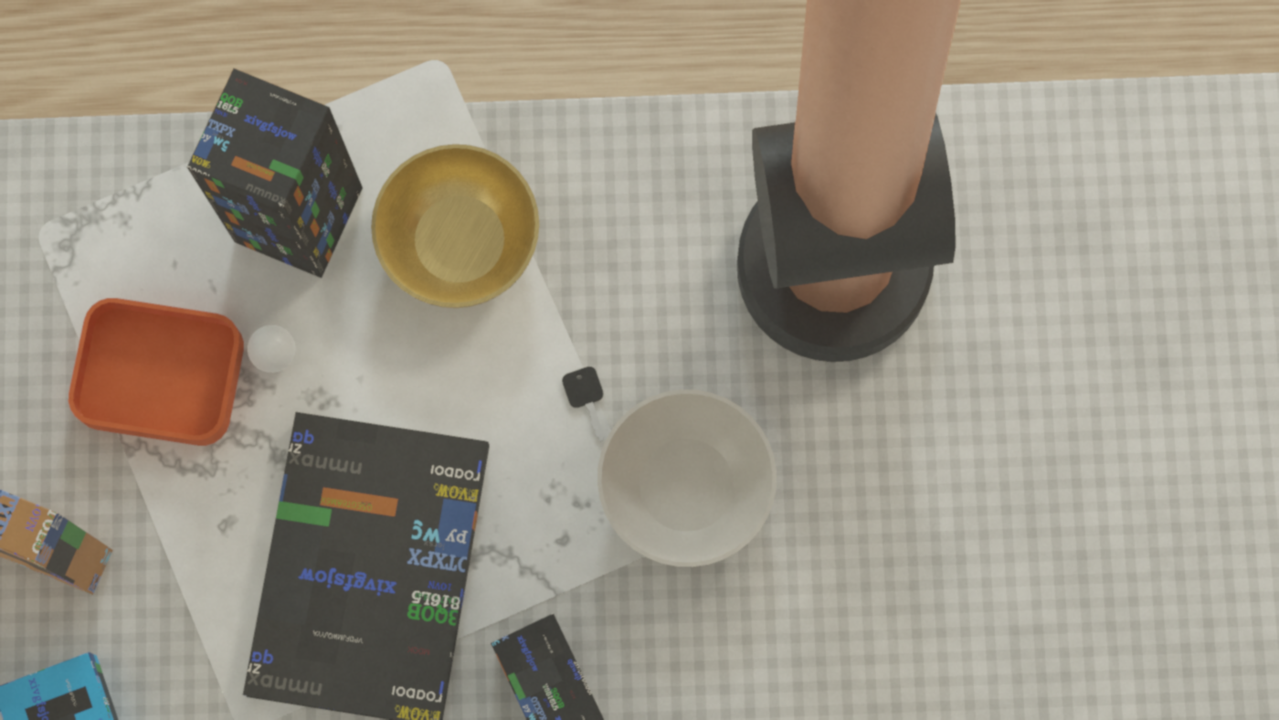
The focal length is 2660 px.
range to the tray at 156,371 ... 189 centimetres.
depth reading for the key at 585,393 ... 189 centimetres.
spatial distance the ball at 271,348 to the key at 585,393 ... 22 centimetres.
